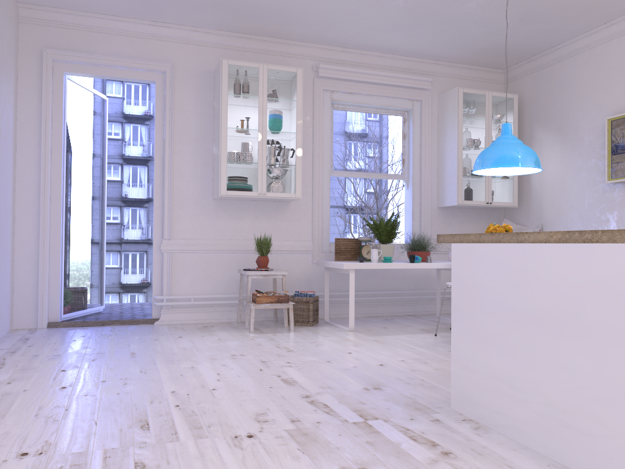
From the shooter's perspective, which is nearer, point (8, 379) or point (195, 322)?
point (8, 379)

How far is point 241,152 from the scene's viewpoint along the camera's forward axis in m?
5.17

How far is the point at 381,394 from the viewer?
2.85 metres

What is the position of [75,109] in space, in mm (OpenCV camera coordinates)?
(-2396, -1271, 5483)

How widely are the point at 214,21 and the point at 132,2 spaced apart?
2.55 feet

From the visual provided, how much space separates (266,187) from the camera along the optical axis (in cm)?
525

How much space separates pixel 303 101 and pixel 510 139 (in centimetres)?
230

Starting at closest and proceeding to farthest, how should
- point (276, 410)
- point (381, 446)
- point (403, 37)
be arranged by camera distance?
1. point (381, 446)
2. point (276, 410)
3. point (403, 37)

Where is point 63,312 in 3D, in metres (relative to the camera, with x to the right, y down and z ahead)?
(-2.43, 0.77, 5.29)

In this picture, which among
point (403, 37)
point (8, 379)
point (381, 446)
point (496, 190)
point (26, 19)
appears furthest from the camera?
point (496, 190)

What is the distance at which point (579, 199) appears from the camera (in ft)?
18.2

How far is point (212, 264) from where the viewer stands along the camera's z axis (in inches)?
215

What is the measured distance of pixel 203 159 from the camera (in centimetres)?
545

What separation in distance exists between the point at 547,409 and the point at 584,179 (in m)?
4.13

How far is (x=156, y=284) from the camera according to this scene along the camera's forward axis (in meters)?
5.33

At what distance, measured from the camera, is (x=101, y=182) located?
6.01 m

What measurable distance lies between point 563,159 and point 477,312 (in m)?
4.02

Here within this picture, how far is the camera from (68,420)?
239 cm

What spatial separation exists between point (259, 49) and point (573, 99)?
3.32 metres

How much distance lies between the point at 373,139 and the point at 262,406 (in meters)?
4.21

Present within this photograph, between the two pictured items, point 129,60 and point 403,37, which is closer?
point 129,60

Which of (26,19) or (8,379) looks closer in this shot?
(8,379)

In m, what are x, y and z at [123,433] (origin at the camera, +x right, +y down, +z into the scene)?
(-0.78, 0.82, 2.23)
